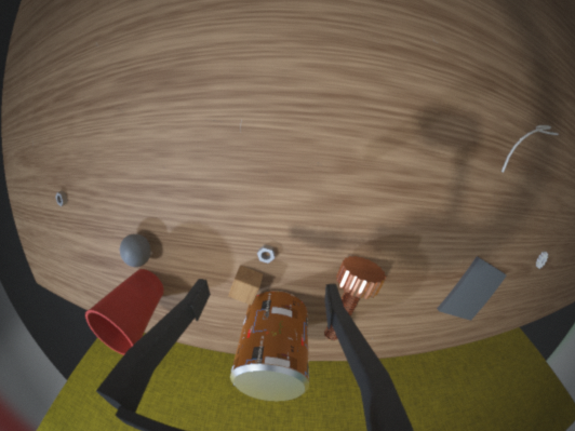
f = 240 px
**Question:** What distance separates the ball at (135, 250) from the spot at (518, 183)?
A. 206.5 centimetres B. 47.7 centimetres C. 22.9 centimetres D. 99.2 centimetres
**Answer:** B

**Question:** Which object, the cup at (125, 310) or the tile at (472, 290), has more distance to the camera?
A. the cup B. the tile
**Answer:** B

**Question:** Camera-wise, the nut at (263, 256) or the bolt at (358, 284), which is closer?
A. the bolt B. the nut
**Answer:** A

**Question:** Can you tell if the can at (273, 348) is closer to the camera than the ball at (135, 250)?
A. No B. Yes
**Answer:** B

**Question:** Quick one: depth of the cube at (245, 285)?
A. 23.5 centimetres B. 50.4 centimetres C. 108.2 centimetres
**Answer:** A

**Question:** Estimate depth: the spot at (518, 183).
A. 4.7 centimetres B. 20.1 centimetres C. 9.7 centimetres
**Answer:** B

